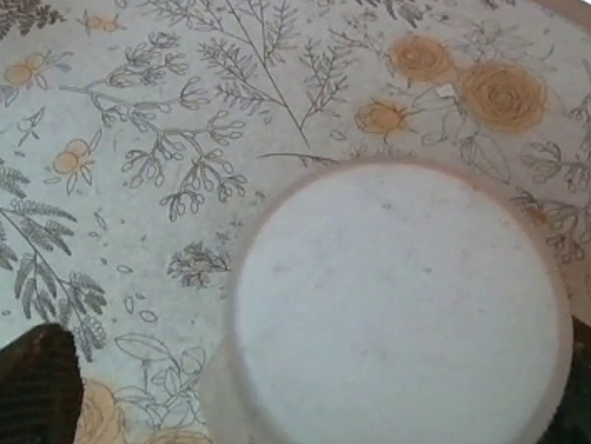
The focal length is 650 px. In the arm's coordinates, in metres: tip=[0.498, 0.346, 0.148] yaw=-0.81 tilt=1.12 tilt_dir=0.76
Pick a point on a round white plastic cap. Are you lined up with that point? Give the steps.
Round white plastic cap: at (396, 317)
Spot straight below the gripper: (303, 348)
Offset right in the image ≈ 0.010 m
Offset up in the image ≈ -0.005 m (as if seen from straight overhead; perspective puts the point's pixel above the landing spot)
Image right, in the arm's axes = (cos(yaw), sin(yaw)) = (cos(-0.81), sin(-0.81)) = (0.689, -0.724)
Image up, in the arm's axes = (-sin(yaw), cos(yaw)) = (0.724, 0.689)
Move = offset right · image right + offset up · image up = 0.010 · (0.689, -0.724) + (-0.005) · (0.724, 0.689) = (0.003, -0.011) m
Target = tip + move = (0.498, 0.346) + (0.003, -0.011) = (0.501, 0.335) m
Distance to move = √(0.003² + (-0.011)²) = 0.011 m
Lined up (within 0.02 m)? 0.011 < 0.02, so yes
